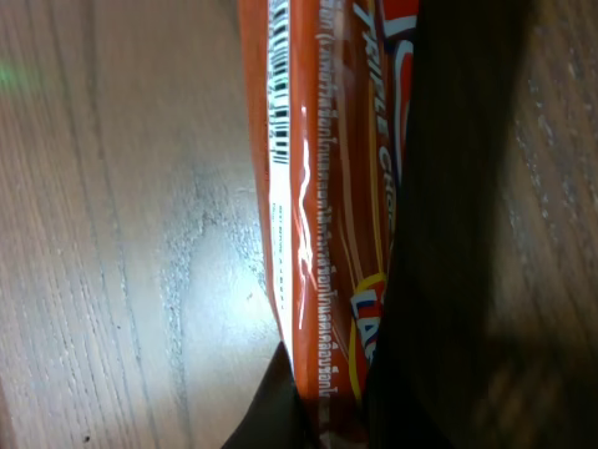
* **the spot at 120,86 camera distance:** 13.8 cm.
* **the spot at 218,358 / the spot at 72,61 distance:** 11.7 cm.
* **the spot at 487,201 camera distance:** 8.3 cm.
* **viewer distance to the spot at 72,61:** 15.0 cm.
* **3D distance between the spot at 120,86 and the spot at 522,50:** 12.1 cm.
* **point-to-point distance the spot at 487,201–the spot at 74,400:** 17.1 cm.
